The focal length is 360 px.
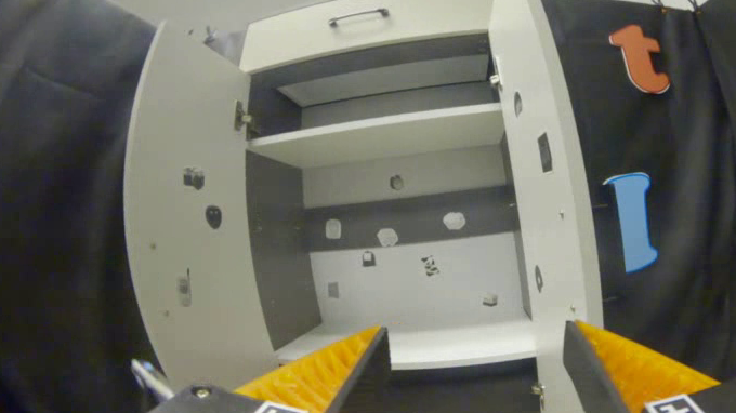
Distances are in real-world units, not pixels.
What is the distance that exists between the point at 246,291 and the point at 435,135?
486 mm

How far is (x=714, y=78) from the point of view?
0.615 metres

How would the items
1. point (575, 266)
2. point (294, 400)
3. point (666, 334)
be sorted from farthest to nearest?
point (666, 334) → point (575, 266) → point (294, 400)

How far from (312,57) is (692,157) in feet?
3.428

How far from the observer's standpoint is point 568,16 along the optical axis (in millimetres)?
779

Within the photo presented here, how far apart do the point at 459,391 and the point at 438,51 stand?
0.881 metres

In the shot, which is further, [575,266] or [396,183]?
[396,183]

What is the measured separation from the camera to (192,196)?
46.5 cm

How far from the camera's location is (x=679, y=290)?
26.44 inches

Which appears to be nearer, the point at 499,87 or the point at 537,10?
the point at 537,10

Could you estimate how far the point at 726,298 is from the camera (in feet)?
2.004

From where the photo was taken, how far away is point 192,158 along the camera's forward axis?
46.8 centimetres

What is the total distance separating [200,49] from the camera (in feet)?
1.523

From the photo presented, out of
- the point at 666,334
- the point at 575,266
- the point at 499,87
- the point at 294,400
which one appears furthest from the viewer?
the point at 666,334

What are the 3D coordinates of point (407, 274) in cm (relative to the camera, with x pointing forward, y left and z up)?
(82.4, -9.0, -18.6)

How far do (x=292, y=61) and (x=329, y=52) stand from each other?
7.6 cm

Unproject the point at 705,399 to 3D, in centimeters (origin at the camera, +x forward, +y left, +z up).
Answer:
(4.4, -7.9, -6.3)

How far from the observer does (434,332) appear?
2.315ft

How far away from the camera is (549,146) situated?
0.281m

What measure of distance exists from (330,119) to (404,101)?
0.196 metres

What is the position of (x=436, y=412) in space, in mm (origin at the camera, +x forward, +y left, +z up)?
(664, -116, -542)

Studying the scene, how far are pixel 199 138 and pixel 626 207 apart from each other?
97.7 centimetres

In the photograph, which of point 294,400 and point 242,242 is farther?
point 242,242
